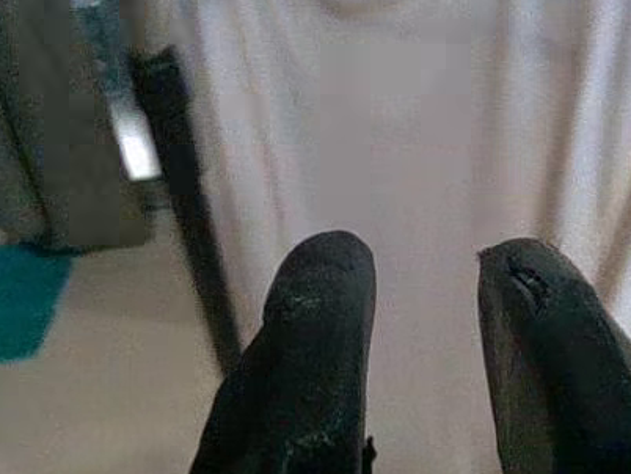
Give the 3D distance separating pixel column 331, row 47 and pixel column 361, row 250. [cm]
26cm.
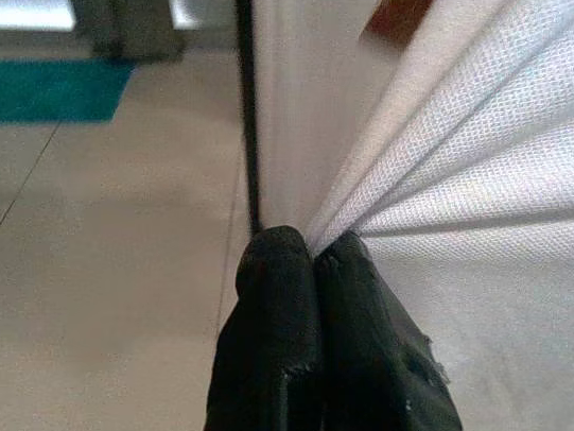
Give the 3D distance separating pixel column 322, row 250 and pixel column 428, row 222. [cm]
2cm.
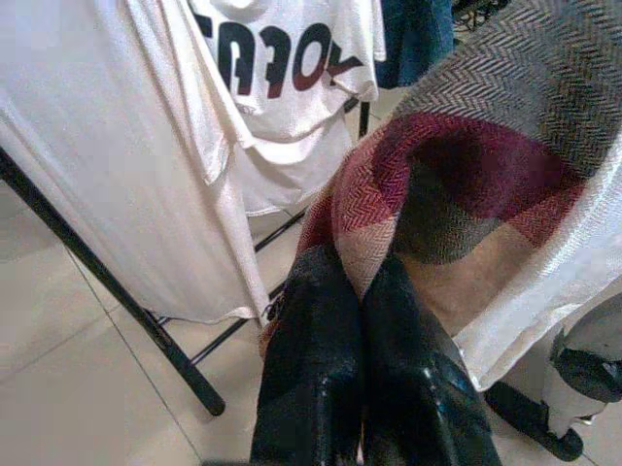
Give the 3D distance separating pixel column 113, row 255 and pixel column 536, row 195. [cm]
72cm.
